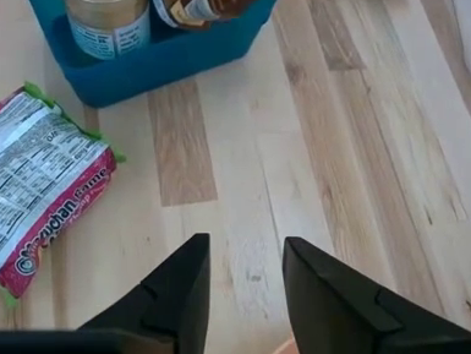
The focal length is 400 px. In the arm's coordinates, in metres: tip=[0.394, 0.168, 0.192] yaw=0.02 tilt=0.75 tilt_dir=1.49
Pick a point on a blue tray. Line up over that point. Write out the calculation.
Blue tray: at (182, 53)
Spot straight below the gripper: (201, 311)
Error right in the image ≈ -0.021 m
Error up in the image ≈ 0.197 m
Image right, in the arm's axes = (cos(yaw), sin(yaw)) = (cos(0.02), sin(0.02)) = (1.000, 0.020)
Image up, in the arm's axes = (-sin(yaw), cos(yaw)) = (-0.020, 1.000)
Move = error right · image right + error up · image up = -0.021 · (1.000, 0.020) + 0.197 · (-0.020, 1.000) = (-0.025, 0.197) m
Target = tip + move = (0.394, 0.168) + (-0.025, 0.197) = (0.369, 0.365) m
Length of the move = √((-0.025)² + 0.197²) = 0.199 m
Already lined up (within 0.02 m)? 0.199 ≥ 0.02, so no
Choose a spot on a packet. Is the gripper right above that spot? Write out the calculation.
Packet: at (17, 180)
Spot straight below the gripper: (201, 311)
Error right in the image ≈ -0.129 m
Error up in the image ≈ 0.079 m
Image right, in the arm's axes = (cos(yaw), sin(yaw)) = (cos(0.02), sin(0.02)) = (1.000, 0.020)
Image up, in the arm's axes = (-sin(yaw), cos(yaw)) = (-0.020, 1.000)
Move = error right · image right + error up · image up = -0.129 · (1.000, 0.020) + 0.079 · (-0.020, 1.000) = (-0.131, 0.076) m
Target = tip + move = (0.394, 0.168) + (-0.131, 0.076) = (0.263, 0.244) m
Length of the move = √((-0.131)² + 0.076²) = 0.151 m
Lined up (within 0.02 m)? 0.151 ≥ 0.02, so no
